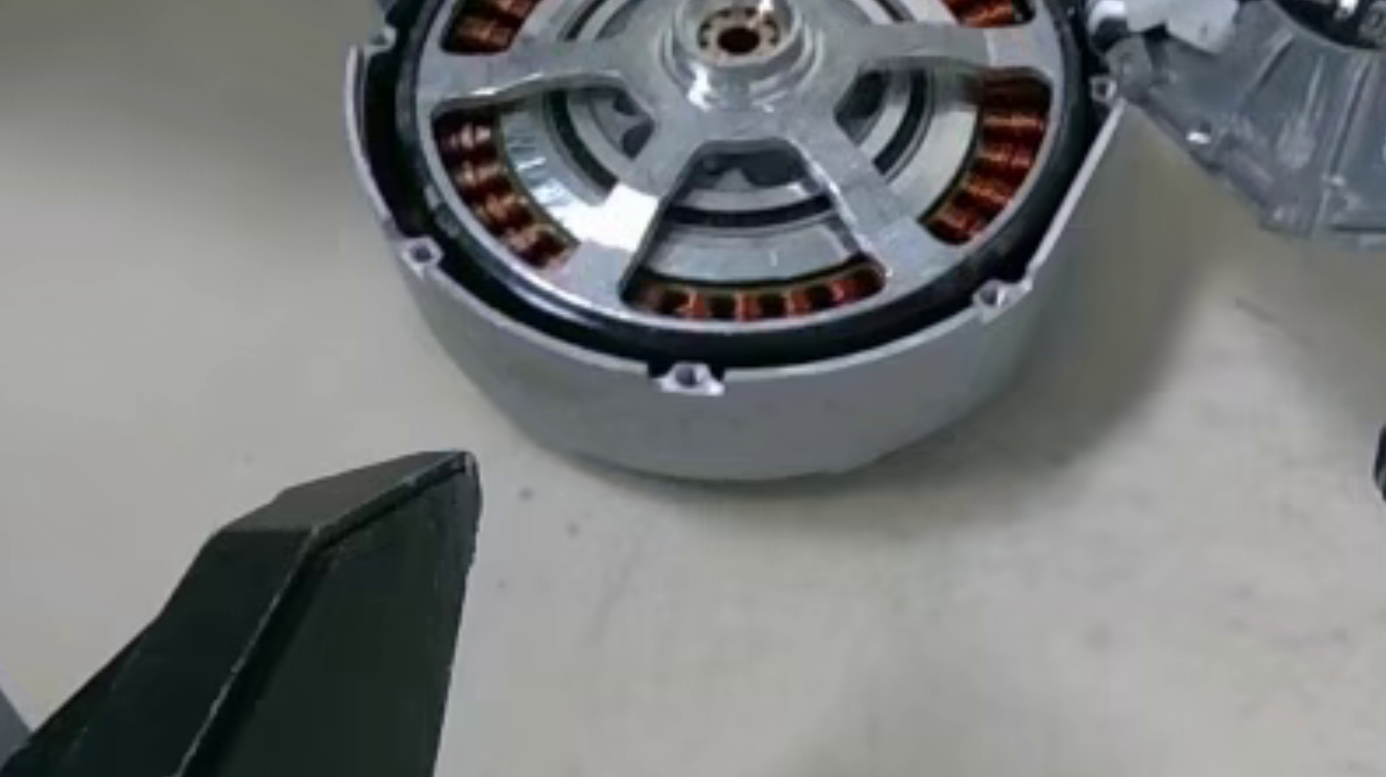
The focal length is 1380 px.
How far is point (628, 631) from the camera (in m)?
0.16
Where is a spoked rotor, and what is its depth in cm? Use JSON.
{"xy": [726, 103], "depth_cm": 16.5}
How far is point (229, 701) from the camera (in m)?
0.06
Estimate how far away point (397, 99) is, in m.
0.17
